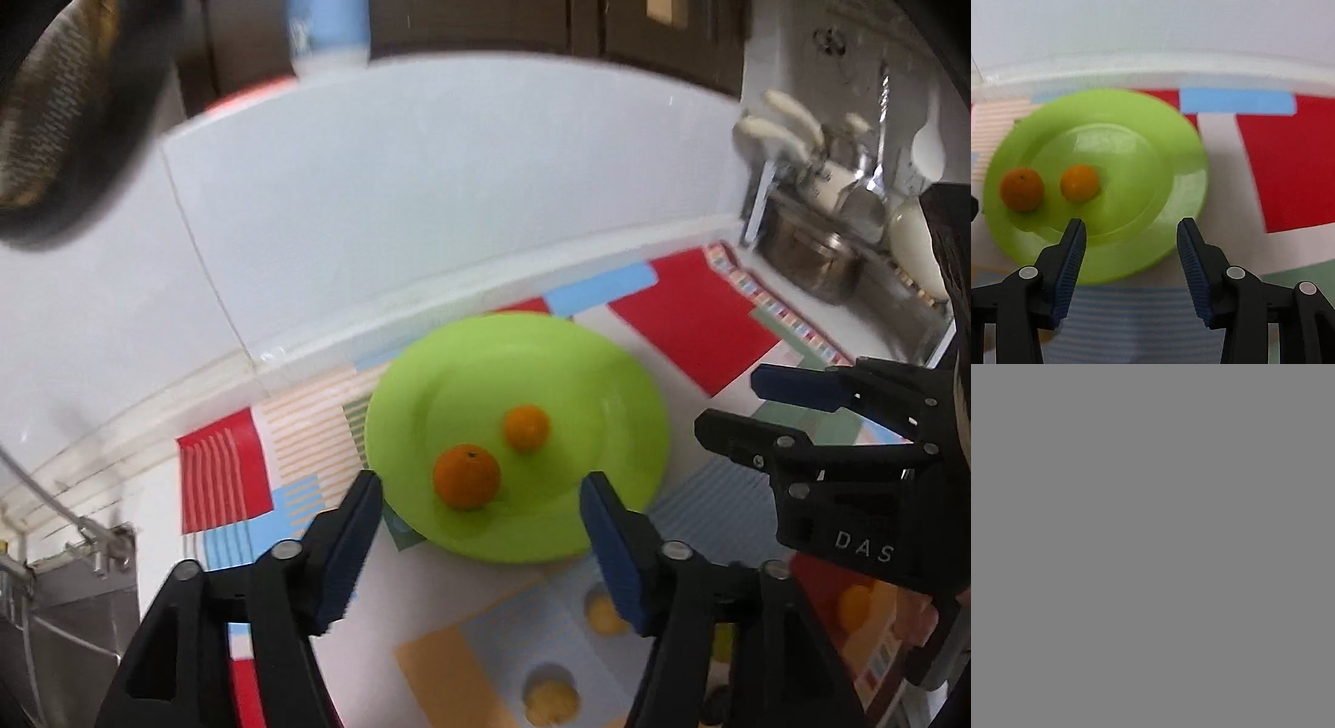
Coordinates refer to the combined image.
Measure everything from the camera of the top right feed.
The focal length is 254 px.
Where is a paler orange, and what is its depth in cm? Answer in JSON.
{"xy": [1079, 183], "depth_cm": 20.7}
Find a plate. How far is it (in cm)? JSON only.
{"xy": [1181, 137], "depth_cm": 24.7}
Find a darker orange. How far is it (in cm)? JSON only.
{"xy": [1022, 189], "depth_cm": 19.9}
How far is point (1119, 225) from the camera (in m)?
0.21
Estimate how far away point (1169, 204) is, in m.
0.21
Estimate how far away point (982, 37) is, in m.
0.26
